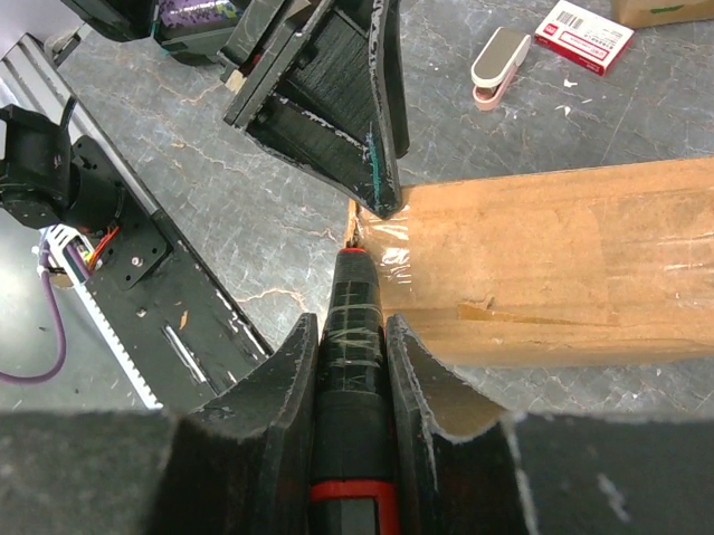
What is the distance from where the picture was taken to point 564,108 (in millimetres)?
408

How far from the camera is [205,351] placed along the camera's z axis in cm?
46.2

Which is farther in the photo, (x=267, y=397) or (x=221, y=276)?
(x=221, y=276)

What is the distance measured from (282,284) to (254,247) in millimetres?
50

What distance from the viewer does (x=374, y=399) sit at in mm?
83

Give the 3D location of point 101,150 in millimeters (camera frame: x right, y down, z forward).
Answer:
(-294, -135, 554)

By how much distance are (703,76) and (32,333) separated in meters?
0.688

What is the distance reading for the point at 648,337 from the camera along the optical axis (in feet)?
0.617

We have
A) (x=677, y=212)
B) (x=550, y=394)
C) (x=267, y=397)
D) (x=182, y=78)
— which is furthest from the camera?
(x=182, y=78)

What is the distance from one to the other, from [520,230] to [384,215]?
62mm

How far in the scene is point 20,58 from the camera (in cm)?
63.6

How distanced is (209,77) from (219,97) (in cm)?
3.1

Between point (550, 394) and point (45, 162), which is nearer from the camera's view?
point (550, 394)

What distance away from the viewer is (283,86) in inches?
7.79

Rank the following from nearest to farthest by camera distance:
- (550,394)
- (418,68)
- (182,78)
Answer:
(550,394) < (418,68) < (182,78)

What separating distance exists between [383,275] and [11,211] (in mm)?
371

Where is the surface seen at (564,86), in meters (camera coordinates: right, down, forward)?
(0.179, -0.155, 0.412)

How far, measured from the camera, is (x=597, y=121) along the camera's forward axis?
397mm

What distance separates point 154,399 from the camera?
1.530 ft

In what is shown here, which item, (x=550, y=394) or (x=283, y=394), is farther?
(x=550, y=394)

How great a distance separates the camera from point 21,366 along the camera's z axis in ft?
1.720

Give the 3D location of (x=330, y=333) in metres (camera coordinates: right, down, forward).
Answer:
(-0.007, 0.018, 0.129)

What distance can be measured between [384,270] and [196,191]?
34.2 cm
